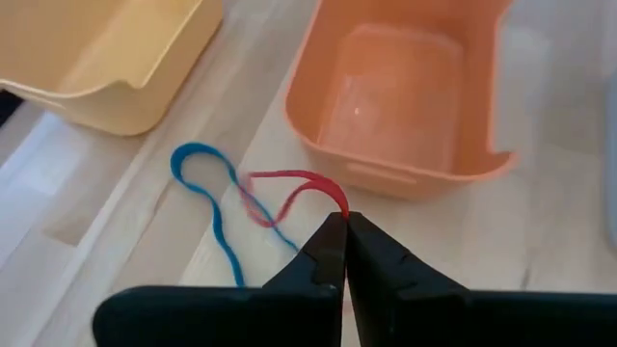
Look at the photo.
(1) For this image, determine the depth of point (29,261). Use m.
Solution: Along the camera's viewing axis, point (29,261) is 0.244m out.
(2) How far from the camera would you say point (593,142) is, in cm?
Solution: Looking through the camera, point (593,142) is about 26.3cm away.
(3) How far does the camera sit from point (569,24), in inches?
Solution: Point (569,24) is at a depth of 12.4in.
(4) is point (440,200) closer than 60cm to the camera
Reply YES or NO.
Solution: YES.
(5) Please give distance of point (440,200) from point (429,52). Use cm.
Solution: Point (440,200) and point (429,52) are 15.0cm apart.
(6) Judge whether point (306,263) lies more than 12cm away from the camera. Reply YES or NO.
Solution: NO.
